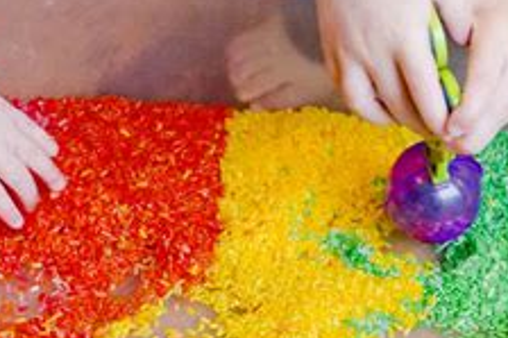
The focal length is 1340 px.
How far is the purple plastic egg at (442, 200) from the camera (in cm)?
79.8
